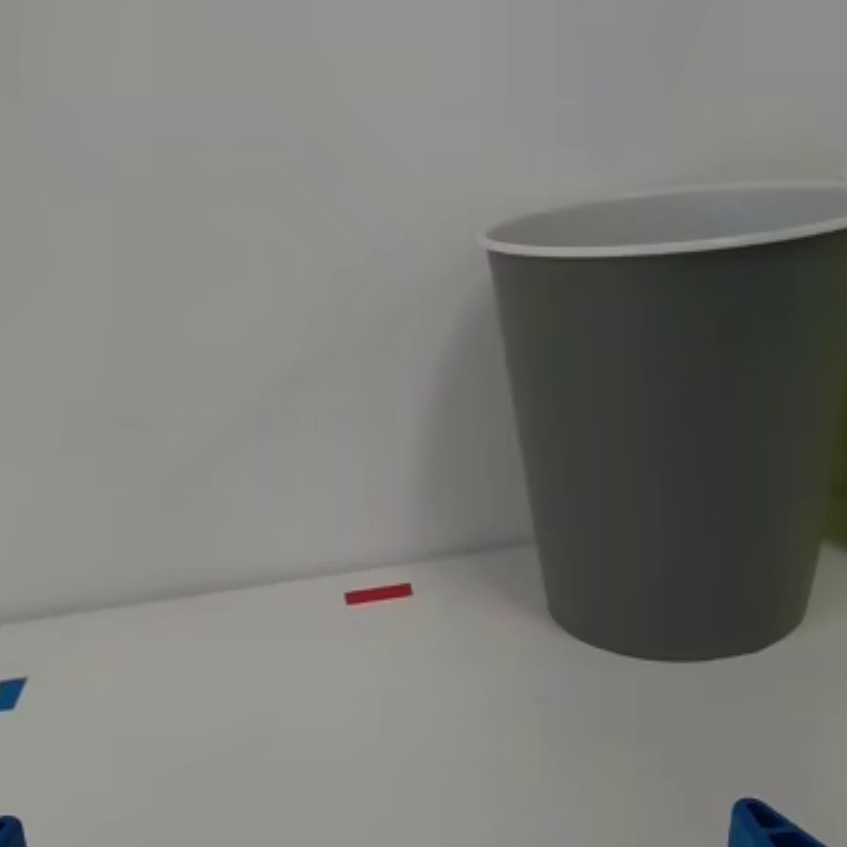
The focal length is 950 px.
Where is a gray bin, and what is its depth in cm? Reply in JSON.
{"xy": [681, 444], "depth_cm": 44.9}
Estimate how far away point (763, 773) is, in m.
0.434
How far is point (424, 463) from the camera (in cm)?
65.3
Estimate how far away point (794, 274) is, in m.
0.415
